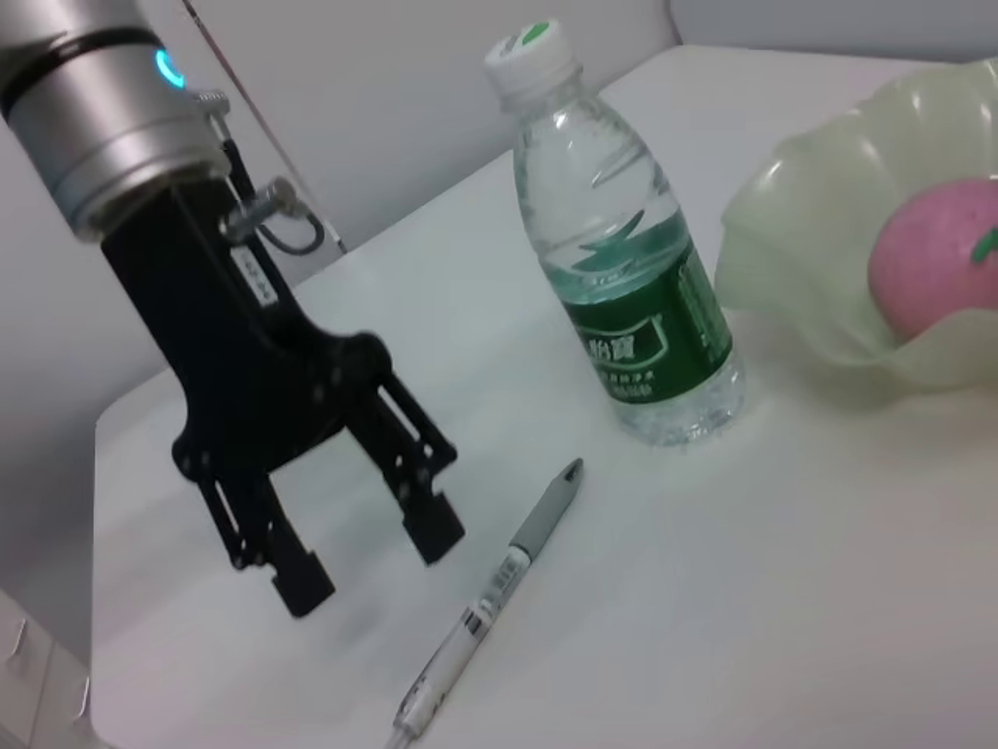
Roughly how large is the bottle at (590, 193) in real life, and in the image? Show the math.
Real span ~ 18.0 cm
Edges: (516, 36), (703, 434)
Apparent span = sqrt((703 - 516)**2 + (434 - 36)**2) = 440 px
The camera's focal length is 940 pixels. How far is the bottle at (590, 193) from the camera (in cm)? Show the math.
Distance from the camera = focal length * real span / apparent span = 940 * 18.0 / 440 = 38.5 cm
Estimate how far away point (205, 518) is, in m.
0.554
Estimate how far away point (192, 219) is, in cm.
29.8
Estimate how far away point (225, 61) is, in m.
0.770
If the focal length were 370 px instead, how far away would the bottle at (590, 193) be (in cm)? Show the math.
Distance from the camera = focal length * real span / apparent span = 370 * 18.0 / 440 = 15.1 cm
